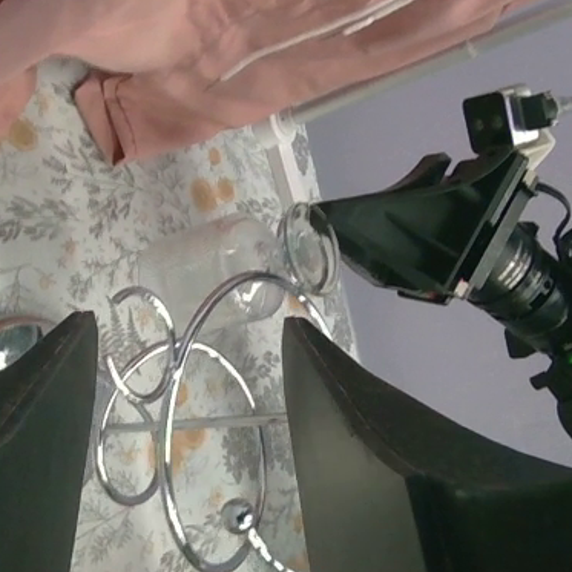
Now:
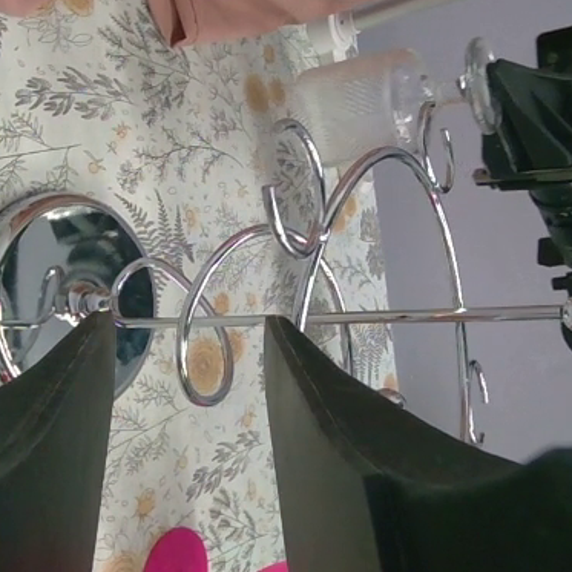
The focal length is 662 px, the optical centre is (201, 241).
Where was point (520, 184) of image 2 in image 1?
moved
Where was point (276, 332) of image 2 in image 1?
on the gripper
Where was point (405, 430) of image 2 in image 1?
on the gripper
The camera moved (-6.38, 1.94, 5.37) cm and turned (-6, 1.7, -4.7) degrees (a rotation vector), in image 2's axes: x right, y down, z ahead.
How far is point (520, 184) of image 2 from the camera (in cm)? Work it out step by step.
Match in image 1: it moved, so can't triangulate
Depth ≈ 43.5 cm
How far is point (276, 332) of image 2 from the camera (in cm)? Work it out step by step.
Match in image 1: it moves with the camera, so can't triangulate
Depth ≈ 13.0 cm
